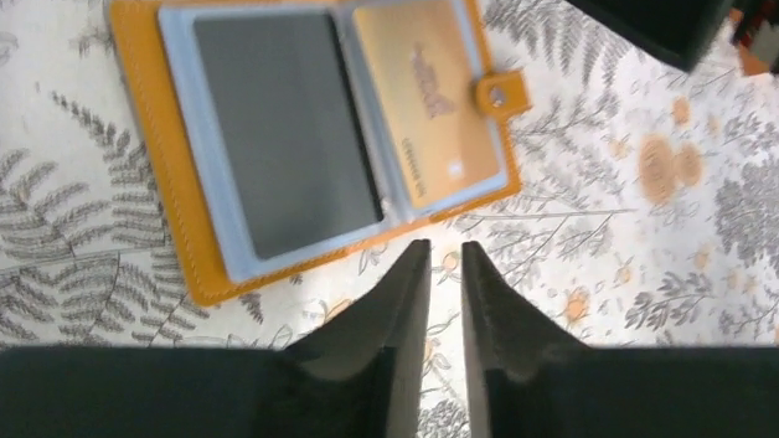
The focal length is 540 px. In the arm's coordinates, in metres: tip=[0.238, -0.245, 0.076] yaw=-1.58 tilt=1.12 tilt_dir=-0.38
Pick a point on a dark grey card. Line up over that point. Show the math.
Dark grey card: at (274, 67)
Spot straight below the gripper: (340, 251)
Error right in the image ≈ -0.029 m
Error up in the image ≈ 0.067 m
Image right, in the arm's axes = (cos(yaw), sin(yaw)) = (cos(-1.58), sin(-1.58)) = (-0.009, -1.000)
Image up, in the arm's axes = (-sin(yaw), cos(yaw)) = (1.000, -0.009)
Move = error right × image right + error up × image up = -0.029 × (-0.009, -1.000) + 0.067 × (1.000, -0.009) = (0.067, 0.028) m
Goal = tip + move = (0.238, -0.245) + (0.067, 0.028) = (0.305, -0.217) m
Length of the move = √(0.067² + 0.028²) = 0.073 m
Lined up already (within 0.02 m)? 0.073 ≥ 0.02, so no
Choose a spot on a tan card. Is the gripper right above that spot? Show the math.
Tan card: at (417, 56)
Spot straight below the gripper: (340, 251)
Error right in the image ≈ 0.032 m
Error up in the image ≈ 0.084 m
Image right, in the arm's axes = (cos(yaw), sin(yaw)) = (cos(-1.58), sin(-1.58)) = (-0.009, -1.000)
Image up, in the arm's axes = (-sin(yaw), cos(yaw)) = (1.000, -0.009)
Move = error right × image right + error up × image up = 0.032 × (-0.009, -1.000) + 0.084 × (1.000, -0.009) = (0.084, -0.033) m
Goal = tip + move = (0.238, -0.245) + (0.084, -0.033) = (0.322, -0.278) m
Length of the move = √(0.084² + (-0.033)²) = 0.090 m
Lined up (within 0.02 m)? 0.090 ≥ 0.02, so no
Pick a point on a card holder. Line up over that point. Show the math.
Card holder: at (325, 104)
Spot straight below the gripper: (340, 251)
Error right in the image ≈ -0.009 m
Error up in the image ≈ 0.056 m
Image right, in the arm's axes = (cos(yaw), sin(yaw)) = (cos(-1.58), sin(-1.58)) = (-0.009, -1.000)
Image up, in the arm's axes = (-sin(yaw), cos(yaw)) = (1.000, -0.009)
Move = error right × image right + error up × image up = -0.009 × (-0.009, -1.000) + 0.056 × (1.000, -0.009) = (0.056, 0.008) m
Goal = tip + move = (0.238, -0.245) + (0.056, 0.008) = (0.294, -0.237) m
Length of the move = √(0.056² + 0.008²) = 0.057 m
Lined up already (within 0.02 m)? 0.057 ≥ 0.02, so no
